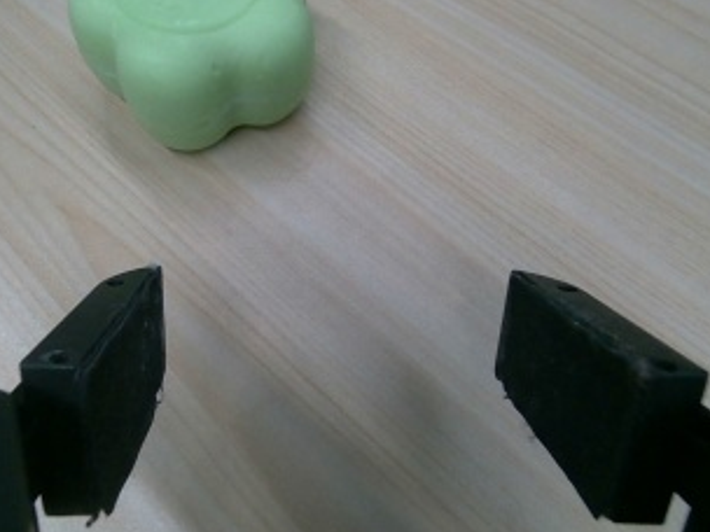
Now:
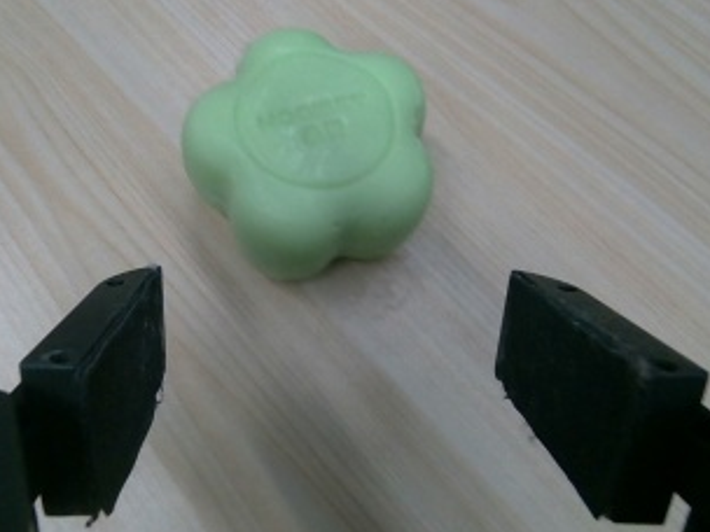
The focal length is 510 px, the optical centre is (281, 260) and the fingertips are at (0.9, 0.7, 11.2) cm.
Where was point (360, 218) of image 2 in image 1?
[239, 59]
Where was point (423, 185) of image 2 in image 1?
[298, 23]
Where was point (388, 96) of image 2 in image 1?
out of view
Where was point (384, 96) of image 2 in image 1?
out of view
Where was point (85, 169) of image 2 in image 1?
out of view
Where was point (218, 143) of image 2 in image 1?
[97, 8]
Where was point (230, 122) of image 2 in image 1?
out of view
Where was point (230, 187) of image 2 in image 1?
[114, 50]
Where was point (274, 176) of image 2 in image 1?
[150, 26]
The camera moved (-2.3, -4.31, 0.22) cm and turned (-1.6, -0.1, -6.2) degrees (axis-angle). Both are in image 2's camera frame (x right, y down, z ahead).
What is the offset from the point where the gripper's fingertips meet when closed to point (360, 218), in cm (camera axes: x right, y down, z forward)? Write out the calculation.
In image 1: (239, 59)
Lens distortion: small
Corrected for the turn = (239, 59) rotated by (1.6, 0.1, 6.2) degrees = (262, 39)
Disparity in y = 39 - 218 = -179 px
Pixels from centre = 39 - 260 = -221 px
Depth = (focal length * move down - pixels from centre * move ahead) / disparity = (510 * (-4.31) - (-221) * 0.22) / (-179) = (-2198.1 - (-48.62)) / (-179) = -2149.48 / (-179) = 12.0 cm
Right of the camera = (x - centre x) * depth / focal length = (360 - 281) * 12.0 / 510 = 1.9 cm
Down from the camera = (y - centre y) * depth / focal length = (218 - 260) * 12.0 / 510 = -1.0 cm
Offset = (right, down, depth) - fingertips = (1.9, -1.0, 12.0) - (0.9, 0.7, 11.2) = (1.0, -1.7, 0.8) cm
Would closing now pinch that exact spot? maybe
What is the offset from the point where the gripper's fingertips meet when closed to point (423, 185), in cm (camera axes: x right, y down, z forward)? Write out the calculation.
In image 1: (298, 23)
Lens distortion: small
Corrected for the turn = (298, 23) rotated by (1.6, 0.1, 6.2) degrees = (326, 9)
Disparity in y = 9 - 185 = -176 px
Pixels from centre = 9 - 260 = -251 px
Depth = (focal length * move down - pixels from centre * move ahead) / disparity = (510 * (-4.31) - (-251) * 0.22) / (-176) = (-2198.1 - (-55.22)) / (-176) = -2142.88 / (-176) = 12.2 cm
Right of the camera = (x - centre x) * depth / focal length = (423 - 281) * 12.2 / 510 = 3.4 cm
Down from the camera = (y - centre y) * depth / focal length = (185 - 260) * 12.2 / 510 = -1.8 cm
Offset = (right, down, depth) - fingertips = (3.4, -1.8, 12.2) - (0.9, 0.7, 11.2) = (2.5, -2.5, 1.0) cm
Would closing now pinch that exact spot? no
